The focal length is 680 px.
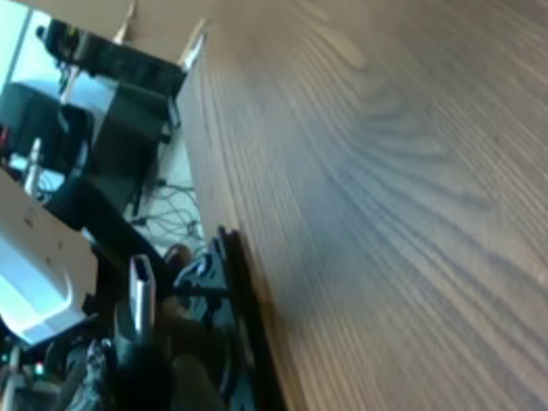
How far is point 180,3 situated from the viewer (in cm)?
92.1

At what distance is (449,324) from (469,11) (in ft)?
0.610

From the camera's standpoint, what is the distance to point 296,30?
65.2 centimetres

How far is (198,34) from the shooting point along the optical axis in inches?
37.42

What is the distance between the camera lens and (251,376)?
49.1 centimetres

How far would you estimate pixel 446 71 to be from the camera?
0.421m

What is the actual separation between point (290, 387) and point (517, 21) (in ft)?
0.888

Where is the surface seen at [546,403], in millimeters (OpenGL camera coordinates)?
(108, -79, -303)

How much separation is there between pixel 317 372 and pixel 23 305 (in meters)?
0.192

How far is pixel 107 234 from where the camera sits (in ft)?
1.543

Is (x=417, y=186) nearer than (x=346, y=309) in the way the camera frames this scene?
Yes

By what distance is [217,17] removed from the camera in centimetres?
91.2

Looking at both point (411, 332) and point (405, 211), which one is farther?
point (405, 211)

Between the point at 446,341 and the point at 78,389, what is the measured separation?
30.5cm

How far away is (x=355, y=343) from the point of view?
0.428 metres

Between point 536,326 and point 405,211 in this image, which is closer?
point 536,326

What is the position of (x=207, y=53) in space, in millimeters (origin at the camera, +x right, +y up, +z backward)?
(-92, 209, -913)

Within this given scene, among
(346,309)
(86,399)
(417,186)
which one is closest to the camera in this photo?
(86,399)

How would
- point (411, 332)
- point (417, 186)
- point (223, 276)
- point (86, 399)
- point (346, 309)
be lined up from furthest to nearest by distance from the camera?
point (223, 276), point (346, 309), point (417, 186), point (411, 332), point (86, 399)

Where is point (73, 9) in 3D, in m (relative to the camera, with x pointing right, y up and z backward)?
(-0.281, 0.276, -0.906)

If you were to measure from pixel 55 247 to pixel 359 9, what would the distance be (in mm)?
306

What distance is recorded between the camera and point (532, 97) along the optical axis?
0.354 meters

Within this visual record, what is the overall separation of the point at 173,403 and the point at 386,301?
345mm
